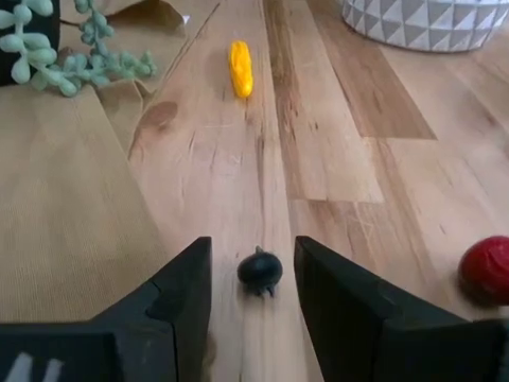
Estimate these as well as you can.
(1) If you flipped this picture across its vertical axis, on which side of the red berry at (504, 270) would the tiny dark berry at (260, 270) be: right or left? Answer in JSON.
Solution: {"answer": "right"}
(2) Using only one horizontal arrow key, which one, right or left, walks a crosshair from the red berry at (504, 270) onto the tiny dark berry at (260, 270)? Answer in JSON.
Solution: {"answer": "left"}
